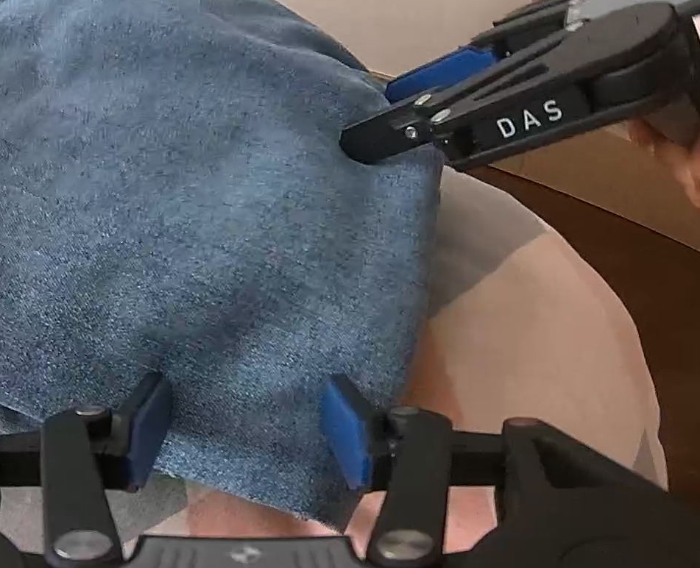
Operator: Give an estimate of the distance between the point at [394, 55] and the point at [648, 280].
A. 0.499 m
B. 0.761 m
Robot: B. 0.761 m
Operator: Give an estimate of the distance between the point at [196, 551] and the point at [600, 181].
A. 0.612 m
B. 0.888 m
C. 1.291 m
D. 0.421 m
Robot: C. 1.291 m
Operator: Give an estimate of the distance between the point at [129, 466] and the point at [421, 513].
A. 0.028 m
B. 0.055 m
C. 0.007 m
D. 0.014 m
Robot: B. 0.055 m
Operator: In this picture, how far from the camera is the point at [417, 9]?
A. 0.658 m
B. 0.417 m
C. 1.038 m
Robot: C. 1.038 m
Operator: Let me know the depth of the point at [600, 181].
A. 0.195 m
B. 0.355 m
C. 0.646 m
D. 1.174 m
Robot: D. 1.174 m
